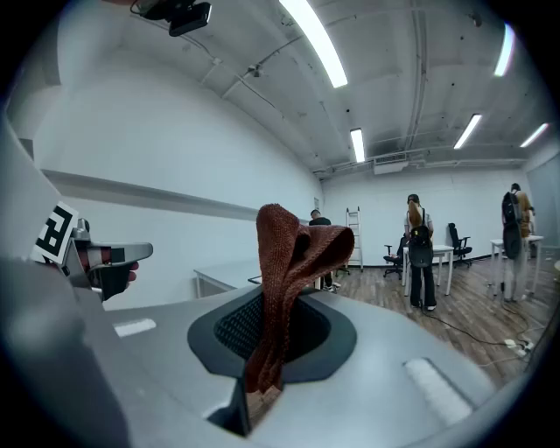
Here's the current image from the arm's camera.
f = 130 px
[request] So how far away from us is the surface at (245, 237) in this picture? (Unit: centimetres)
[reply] Approx. 181.4 centimetres
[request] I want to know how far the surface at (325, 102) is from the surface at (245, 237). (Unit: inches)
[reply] Approx. 104.0 inches
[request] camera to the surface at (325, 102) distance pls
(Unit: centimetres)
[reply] Approx. 177.5 centimetres
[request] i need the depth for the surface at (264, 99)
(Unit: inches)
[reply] Approx. 57.6 inches
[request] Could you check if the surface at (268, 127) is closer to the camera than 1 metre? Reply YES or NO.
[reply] NO
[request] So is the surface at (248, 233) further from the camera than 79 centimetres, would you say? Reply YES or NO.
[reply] YES
